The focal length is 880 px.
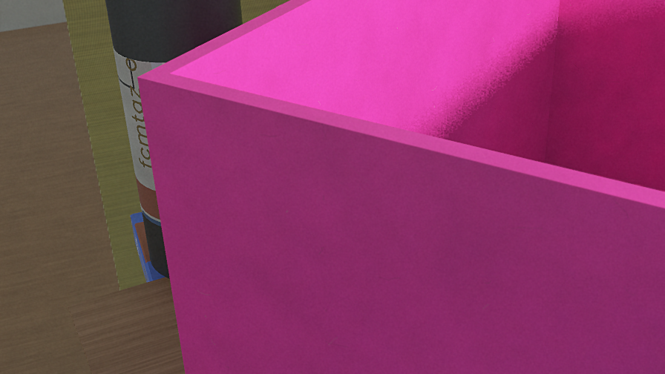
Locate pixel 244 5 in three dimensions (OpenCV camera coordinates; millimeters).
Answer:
(-94, -195, 940)

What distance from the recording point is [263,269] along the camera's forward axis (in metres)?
0.29

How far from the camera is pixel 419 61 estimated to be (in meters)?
0.44

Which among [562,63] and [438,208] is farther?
[562,63]

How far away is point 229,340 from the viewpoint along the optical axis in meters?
0.32

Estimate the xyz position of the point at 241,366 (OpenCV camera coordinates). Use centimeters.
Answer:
(-3.4, 6.7, 32.4)

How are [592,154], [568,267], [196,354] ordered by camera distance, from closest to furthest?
[568,267], [196,354], [592,154]

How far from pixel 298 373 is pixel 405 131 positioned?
0.11 m

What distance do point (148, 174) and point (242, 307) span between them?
0.24m

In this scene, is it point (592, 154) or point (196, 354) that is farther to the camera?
point (592, 154)

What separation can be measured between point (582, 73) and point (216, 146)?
41.1cm

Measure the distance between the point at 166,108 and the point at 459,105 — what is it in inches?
9.90

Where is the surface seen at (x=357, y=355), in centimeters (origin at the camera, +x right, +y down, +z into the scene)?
(0.8, 5.5, 28.6)

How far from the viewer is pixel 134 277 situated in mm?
1054

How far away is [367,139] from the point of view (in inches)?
9.56

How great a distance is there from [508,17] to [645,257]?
342mm

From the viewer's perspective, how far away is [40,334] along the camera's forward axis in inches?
77.54

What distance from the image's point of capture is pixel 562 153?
66.0cm

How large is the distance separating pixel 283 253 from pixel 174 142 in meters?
0.05

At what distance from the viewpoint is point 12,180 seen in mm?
2595

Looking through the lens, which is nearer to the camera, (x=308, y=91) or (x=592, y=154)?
(x=308, y=91)

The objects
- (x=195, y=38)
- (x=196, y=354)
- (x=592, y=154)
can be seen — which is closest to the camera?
(x=196, y=354)

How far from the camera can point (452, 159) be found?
23.0 cm
